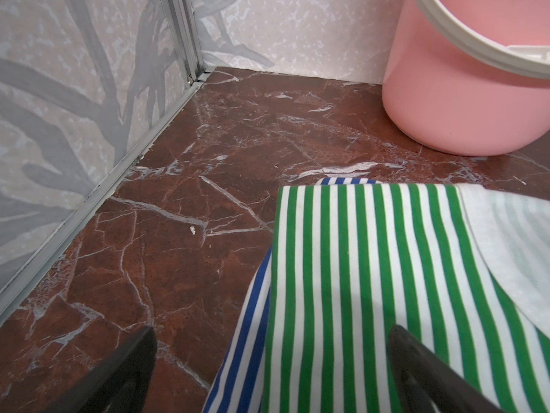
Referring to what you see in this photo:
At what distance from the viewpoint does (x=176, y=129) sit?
0.298 metres

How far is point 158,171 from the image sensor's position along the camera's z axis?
0.254 metres

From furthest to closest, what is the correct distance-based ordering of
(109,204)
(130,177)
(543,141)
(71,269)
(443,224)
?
(543,141) > (130,177) > (109,204) > (71,269) > (443,224)

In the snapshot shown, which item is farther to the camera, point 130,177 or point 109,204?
point 130,177

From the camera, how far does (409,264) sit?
0.409 feet

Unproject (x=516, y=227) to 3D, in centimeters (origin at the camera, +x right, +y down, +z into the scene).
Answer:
(12.6, 1.0, 12.6)

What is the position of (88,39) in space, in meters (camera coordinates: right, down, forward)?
(-0.216, -0.180, 0.265)

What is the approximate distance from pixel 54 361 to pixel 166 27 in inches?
16.78

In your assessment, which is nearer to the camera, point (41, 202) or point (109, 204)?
point (109, 204)

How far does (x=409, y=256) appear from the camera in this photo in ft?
0.415

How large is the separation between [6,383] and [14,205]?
0.160 metres

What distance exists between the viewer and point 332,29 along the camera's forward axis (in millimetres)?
335

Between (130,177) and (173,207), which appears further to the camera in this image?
(130,177)

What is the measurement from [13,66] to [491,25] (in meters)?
0.395

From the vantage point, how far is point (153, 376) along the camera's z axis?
14.8 cm

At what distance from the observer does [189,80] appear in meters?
0.424

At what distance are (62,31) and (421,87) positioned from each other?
0.369 metres

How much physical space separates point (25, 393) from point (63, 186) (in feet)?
0.662

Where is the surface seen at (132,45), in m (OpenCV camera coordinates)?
(-0.199, -0.208, 0.321)

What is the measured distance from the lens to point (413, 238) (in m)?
0.130

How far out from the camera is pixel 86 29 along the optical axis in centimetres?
26.3

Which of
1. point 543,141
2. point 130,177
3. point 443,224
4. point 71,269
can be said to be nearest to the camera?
point 443,224

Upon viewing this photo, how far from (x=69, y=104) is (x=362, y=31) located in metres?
0.378
